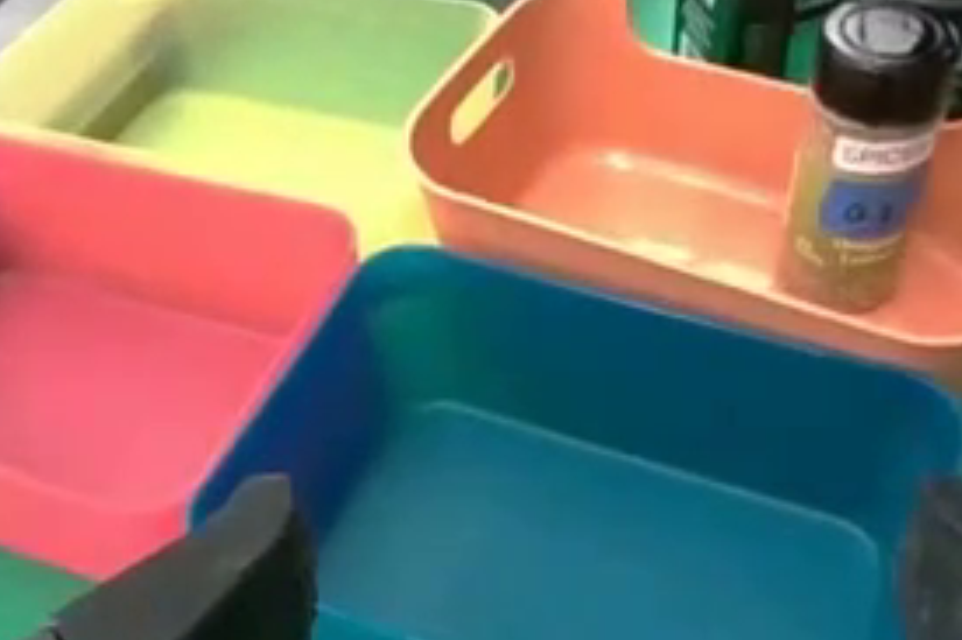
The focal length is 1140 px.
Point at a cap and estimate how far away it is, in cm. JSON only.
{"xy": [886, 61], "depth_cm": 34.9}
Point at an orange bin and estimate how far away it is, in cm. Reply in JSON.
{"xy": [606, 152], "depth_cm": 48.6}
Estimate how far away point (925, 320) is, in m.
0.418
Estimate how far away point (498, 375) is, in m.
0.383
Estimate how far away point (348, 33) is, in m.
0.486
